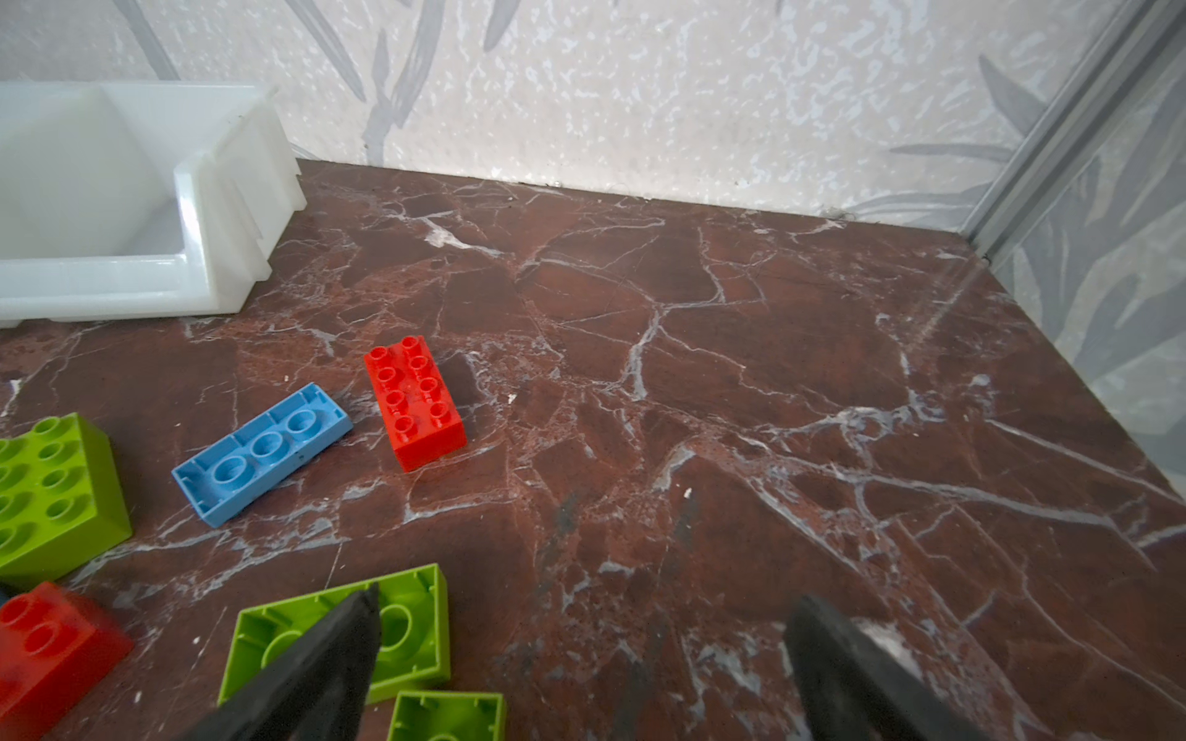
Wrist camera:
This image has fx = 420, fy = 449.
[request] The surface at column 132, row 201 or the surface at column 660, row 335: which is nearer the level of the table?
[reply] the surface at column 660, row 335
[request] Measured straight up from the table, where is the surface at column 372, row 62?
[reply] 69 millimeters
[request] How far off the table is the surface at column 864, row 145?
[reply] 43 millimeters
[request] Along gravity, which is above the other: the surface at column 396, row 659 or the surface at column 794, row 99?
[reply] the surface at column 794, row 99
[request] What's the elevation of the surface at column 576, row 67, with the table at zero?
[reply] 79 millimeters
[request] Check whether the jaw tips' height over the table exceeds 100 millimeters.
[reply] no
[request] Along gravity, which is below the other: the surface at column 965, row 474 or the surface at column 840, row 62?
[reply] the surface at column 965, row 474
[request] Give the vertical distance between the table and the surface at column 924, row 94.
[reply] 82 millimeters
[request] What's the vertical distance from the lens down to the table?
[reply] 180 millimeters
